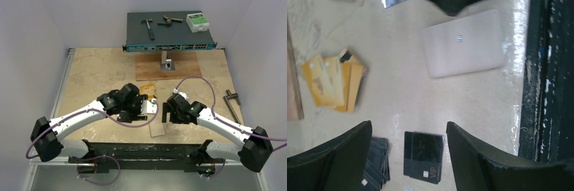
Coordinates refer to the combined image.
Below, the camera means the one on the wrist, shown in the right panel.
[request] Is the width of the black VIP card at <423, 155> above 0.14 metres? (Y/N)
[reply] N
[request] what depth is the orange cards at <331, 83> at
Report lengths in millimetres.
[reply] It's 301 millimetres away.
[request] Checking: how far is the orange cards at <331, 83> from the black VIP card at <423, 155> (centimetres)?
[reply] It comes to 20.5 centimetres.
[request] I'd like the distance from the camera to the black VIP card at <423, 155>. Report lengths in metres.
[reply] Depth: 0.299 metres.
